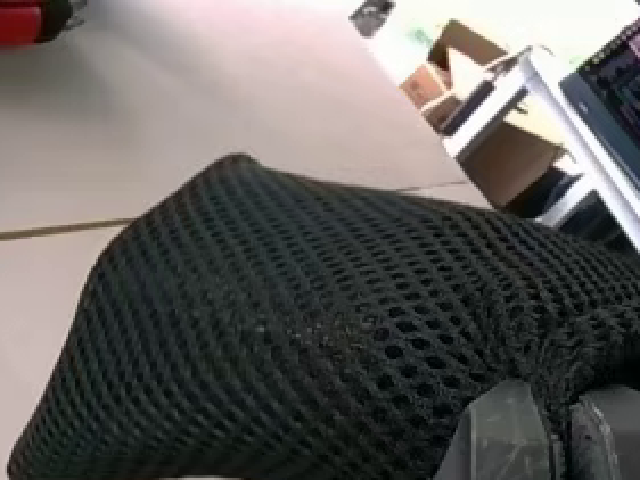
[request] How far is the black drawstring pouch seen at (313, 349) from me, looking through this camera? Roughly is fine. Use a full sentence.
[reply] By my estimate, the black drawstring pouch seen at (313, 349) is 12 centimetres from the camera.
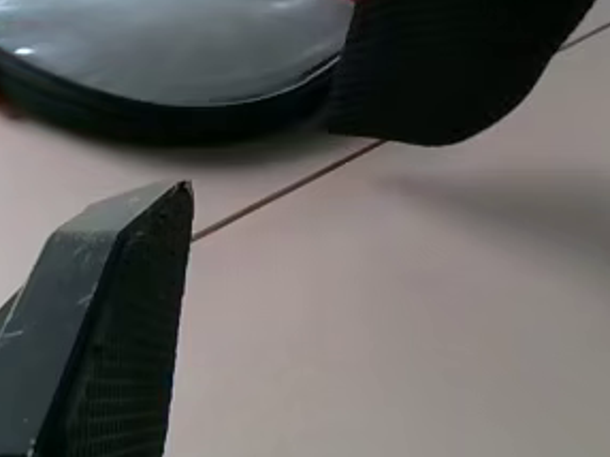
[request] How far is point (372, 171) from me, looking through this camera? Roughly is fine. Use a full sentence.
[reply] By my estimate, point (372, 171) is 31 centimetres from the camera.
